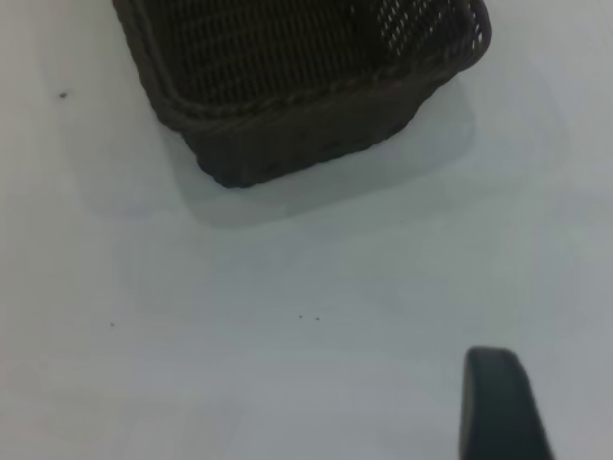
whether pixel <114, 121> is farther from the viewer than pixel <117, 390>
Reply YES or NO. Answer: YES
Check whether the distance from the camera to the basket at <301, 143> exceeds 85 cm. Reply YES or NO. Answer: NO
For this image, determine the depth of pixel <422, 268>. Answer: 47.2 cm
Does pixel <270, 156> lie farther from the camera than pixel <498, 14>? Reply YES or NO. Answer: NO
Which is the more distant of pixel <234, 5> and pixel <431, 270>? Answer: pixel <234, 5>
